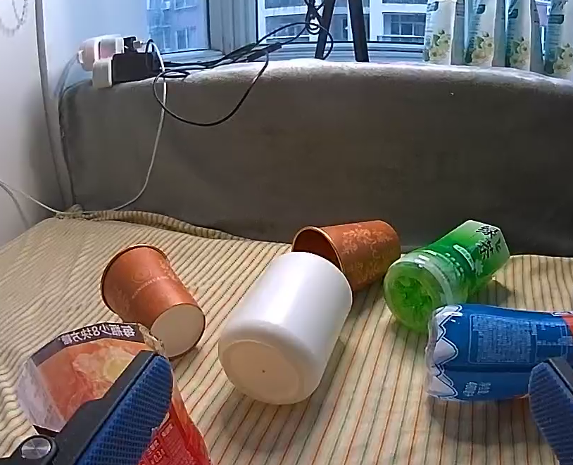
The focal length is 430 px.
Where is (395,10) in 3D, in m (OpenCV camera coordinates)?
(0.301, -0.650, 1.119)

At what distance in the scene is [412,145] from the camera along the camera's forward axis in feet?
1.52

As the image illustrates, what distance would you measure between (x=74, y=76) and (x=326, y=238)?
593 millimetres

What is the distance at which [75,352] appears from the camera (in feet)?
0.65

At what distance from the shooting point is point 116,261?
0.35 m

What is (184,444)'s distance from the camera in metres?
0.19

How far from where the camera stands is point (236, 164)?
21.18 inches

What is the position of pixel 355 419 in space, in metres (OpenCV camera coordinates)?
(0.042, 0.121, 0.260)

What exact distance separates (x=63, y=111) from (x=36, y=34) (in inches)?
6.15

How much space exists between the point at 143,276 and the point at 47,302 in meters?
0.17

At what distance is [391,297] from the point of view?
0.34m

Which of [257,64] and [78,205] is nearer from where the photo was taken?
[257,64]

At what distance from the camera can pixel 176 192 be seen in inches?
22.92

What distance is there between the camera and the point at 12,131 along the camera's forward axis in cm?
58.4

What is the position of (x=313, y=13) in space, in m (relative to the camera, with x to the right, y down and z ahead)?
(0.030, -0.302, 0.546)

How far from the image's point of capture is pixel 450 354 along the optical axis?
23.5cm

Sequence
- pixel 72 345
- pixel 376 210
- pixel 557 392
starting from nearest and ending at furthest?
pixel 557 392 < pixel 72 345 < pixel 376 210

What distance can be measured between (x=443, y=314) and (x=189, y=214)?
1.350 ft

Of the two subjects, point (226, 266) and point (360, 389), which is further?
point (226, 266)

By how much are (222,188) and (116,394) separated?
47.7 centimetres

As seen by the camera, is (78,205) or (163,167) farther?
(78,205)

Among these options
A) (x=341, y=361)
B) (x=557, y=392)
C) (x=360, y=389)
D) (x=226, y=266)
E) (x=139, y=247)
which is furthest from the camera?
(x=226, y=266)

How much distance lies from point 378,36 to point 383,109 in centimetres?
85.5
